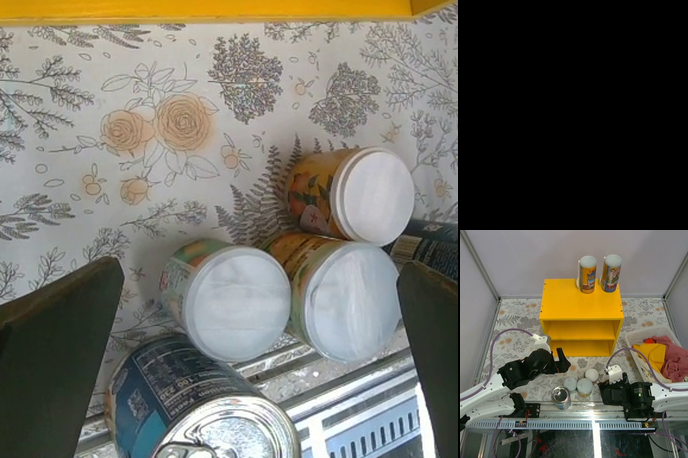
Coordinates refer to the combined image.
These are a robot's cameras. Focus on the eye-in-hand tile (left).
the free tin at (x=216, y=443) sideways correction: 21 mm to the left
